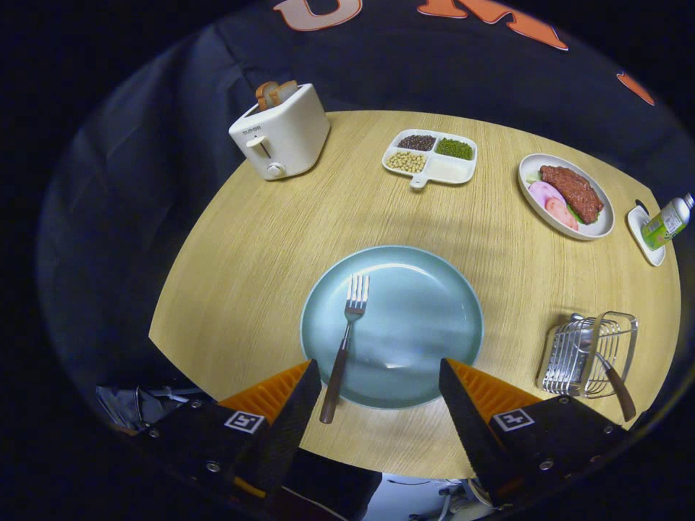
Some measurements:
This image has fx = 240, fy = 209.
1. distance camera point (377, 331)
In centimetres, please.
The camera is 26.0 centimetres from point (377, 331).
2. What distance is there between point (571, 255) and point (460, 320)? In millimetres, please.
Around 217 millimetres, point to point.
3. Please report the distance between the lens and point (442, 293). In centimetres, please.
Somewhere near 25.8 centimetres.
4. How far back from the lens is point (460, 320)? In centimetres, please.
Roughly 23.8 centimetres from the viewpoint.
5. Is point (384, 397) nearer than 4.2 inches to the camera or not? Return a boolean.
false
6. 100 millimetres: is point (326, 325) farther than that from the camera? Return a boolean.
true
